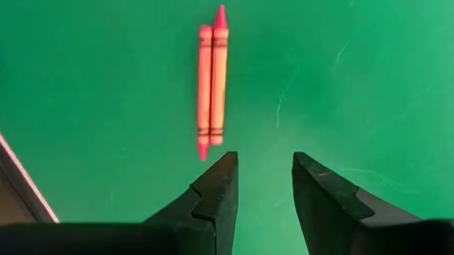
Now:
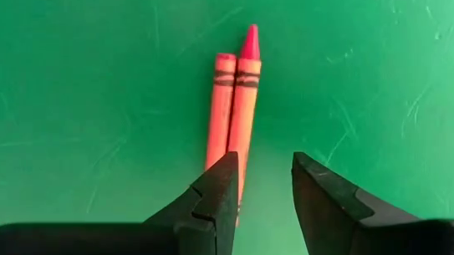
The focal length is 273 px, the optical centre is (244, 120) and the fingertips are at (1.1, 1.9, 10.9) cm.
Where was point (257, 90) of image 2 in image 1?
[227, 49]
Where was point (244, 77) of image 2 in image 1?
[218, 41]
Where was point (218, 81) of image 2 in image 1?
[202, 45]
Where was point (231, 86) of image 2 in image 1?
[210, 48]
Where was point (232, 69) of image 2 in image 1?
[209, 36]
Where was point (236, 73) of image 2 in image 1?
[212, 38]
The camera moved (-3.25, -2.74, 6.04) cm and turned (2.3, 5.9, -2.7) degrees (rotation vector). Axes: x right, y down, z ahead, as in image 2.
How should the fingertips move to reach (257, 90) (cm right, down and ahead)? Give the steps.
Match in image 1: (227, 49)
Lens distortion: small
Without the rotation = (227, 49) rotated by (-2.3, -5.9, 2.7) degrees = (202, 58)
Disparity in x = 202 - 257 = -55 px
Pixels from centre = 202 - 244 = -42 px
Depth = (focal length × move right - pixels from centre × move ahead) / disparity = (273 × (-3.25) - (-42) × 6.04) / (-55) = (-887.25 - (-253.68)) / (-55) = -633.57 / (-55) = 11.5 cm
Right of the camera = (x - centre x) × depth / focal length = (257 - 244) × 11.5 / 273 = 0.5 cm
Down from the camera = (y - centre y) × depth / focal length = (90 - 120) × 11.5 / 273 = -1.3 cm
Offset = (right, down, depth) - fingertips = (0.5, -1.3, 11.5) - (1.1, 1.9, 10.9) = (-0.6, -3.2, 0.6) cm
Between the fingers? no
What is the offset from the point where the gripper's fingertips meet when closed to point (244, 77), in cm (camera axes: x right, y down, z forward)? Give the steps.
Match in image 1: (218, 41)
Lens distortion: small
Without the rotation = (218, 41) rotated by (-2.3, -5.9, 2.7) degrees = (193, 50)
Disparity in x = 193 - 244 = -51 px
Pixels from centre = 193 - 244 = -51 px
Depth = (focal length × move right - pixels from centre × move ahead) / disparity = (273 × (-3.25) - (-51) × 6.04) / (-51) = (-887.25 - (-308.04)) / (-51) = -579.21 / (-51) = 11.4 cm
Right of the camera = (x - centre x) × depth / focal length = (244 - 244) × 11.4 / 273 = 0.0 cm
Down from the camera = (y - centre y) × depth / focal length = (77 - 120) × 11.4 / 273 = -1.8 cm
Offset = (right, down, depth) - fingertips = (0.0, -1.8, 11.4) - (1.1, 1.9, 10.9) = (-1.1, -3.7, 0.5) cm
Between the fingers? no
